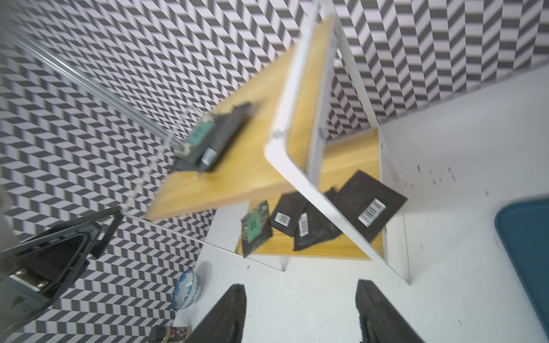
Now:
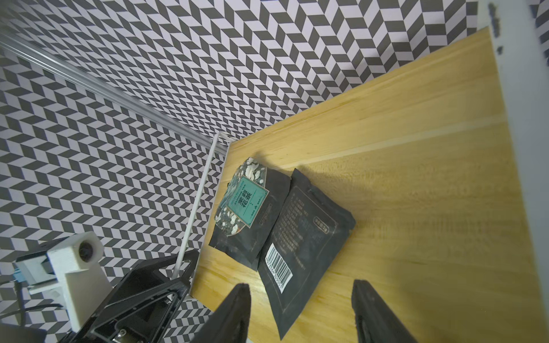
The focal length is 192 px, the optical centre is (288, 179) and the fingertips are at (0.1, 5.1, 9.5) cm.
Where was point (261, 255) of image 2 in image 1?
[200, 157]
